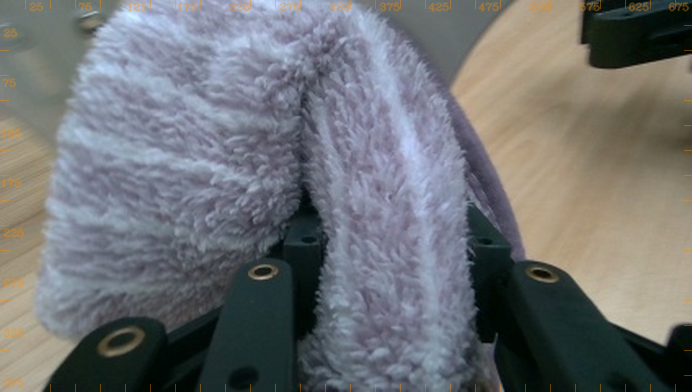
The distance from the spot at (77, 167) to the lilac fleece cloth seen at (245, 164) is 3.6 cm.
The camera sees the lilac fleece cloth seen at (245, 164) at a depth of 8.2 cm.
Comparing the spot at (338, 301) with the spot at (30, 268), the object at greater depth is the spot at (30, 268).
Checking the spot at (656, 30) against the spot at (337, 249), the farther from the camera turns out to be the spot at (656, 30).
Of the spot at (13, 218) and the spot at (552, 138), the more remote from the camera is the spot at (552, 138).
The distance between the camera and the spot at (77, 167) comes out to 7.7 cm.
